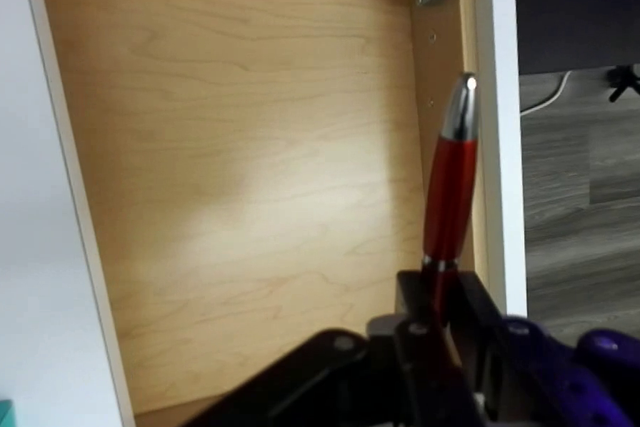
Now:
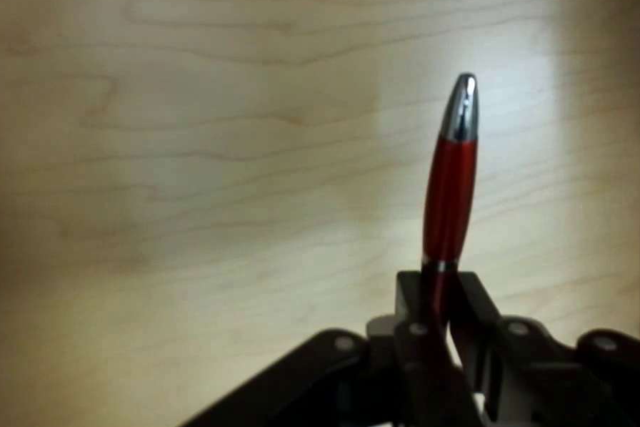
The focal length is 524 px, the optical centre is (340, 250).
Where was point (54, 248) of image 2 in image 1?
[103, 119]
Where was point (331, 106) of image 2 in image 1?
[264, 64]
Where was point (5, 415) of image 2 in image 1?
hidden
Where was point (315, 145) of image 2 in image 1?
[254, 82]
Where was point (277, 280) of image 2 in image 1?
[227, 157]
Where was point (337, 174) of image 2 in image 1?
[265, 100]
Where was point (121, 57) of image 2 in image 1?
[160, 21]
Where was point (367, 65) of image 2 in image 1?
[283, 46]
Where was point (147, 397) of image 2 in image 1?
[140, 224]
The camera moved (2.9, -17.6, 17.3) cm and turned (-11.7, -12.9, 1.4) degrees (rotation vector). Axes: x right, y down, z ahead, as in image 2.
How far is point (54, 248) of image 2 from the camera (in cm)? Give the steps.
Match in image 1: (103, 119)
Lens distortion: small
Corrected for the turn = (103, 119) rotated by (11.7, 12.9, -1.4) degrees = (218, 17)
Parallax in y = 17 − 248 = -231 px
Pixels from centre = 17 − 250 = -233 px
Depth = (focal length × move down − pixels from centre × move ahead) ÷ parallax = (524 × (-17.6) − (-233) × 17.3) ÷ (-231) = (-9222.4 − (-4030.9)) ÷ (-231) = -5191.5 ÷ (-231) = 22.5 cm
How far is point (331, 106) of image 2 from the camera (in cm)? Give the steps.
Match in image 1: (264, 64)
Lens distortion: small
Corrected for the turn = (264, 64) rotated by (11.7, 12.9, -1.4) degrees = (375, -65)
Parallax in y = -65 − 106 = -171 px
Pixels from centre = -65 − 250 = -315 px
Depth = (focal length × move down − pixels from centre × move ahead) ÷ parallax = (524 × (-17.6) − (-315) × 17.3) ÷ (-171) = (-9222.4 − (-5449.5)) ÷ (-171) = -3772.9 ÷ (-171) = 22.1 cm
